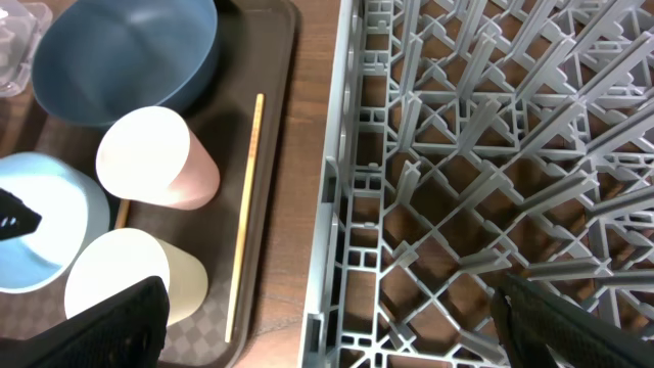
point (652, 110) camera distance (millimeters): 222
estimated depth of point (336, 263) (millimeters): 269
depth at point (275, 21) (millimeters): 386
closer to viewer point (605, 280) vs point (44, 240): point (605, 280)
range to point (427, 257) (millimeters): 285
